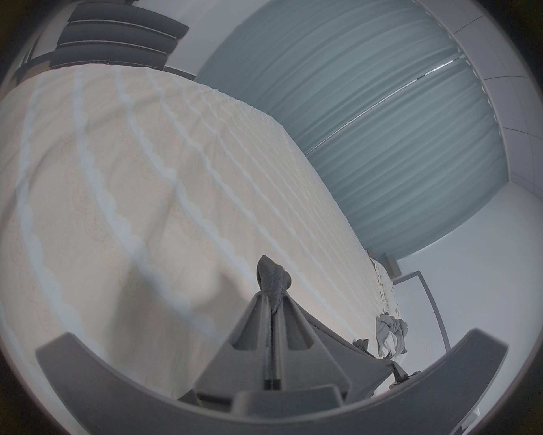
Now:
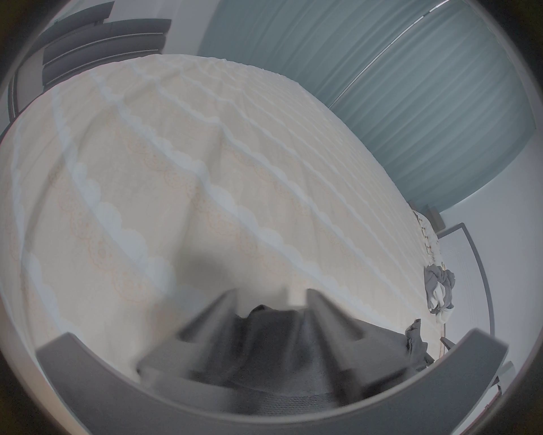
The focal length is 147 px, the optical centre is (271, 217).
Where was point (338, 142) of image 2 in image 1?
[304, 196]
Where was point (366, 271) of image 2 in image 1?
hidden
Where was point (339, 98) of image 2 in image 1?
[317, 147]
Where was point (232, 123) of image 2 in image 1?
[191, 178]
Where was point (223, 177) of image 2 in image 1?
[162, 254]
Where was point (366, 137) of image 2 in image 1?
[335, 187]
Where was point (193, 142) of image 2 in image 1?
[138, 204]
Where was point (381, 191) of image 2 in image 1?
[339, 246]
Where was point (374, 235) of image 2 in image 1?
[322, 301]
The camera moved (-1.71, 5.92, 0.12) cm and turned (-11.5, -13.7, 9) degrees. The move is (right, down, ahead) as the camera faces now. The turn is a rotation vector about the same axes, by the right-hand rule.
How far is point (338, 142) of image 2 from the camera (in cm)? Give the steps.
Match in image 1: (304, 196)
Lens distortion: too large to triangulate
Depth by eye ≈ 45.1 cm
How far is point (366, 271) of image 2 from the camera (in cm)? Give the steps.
Match in image 1: hidden, so can't triangulate
Depth by eye ≈ 19.5 cm
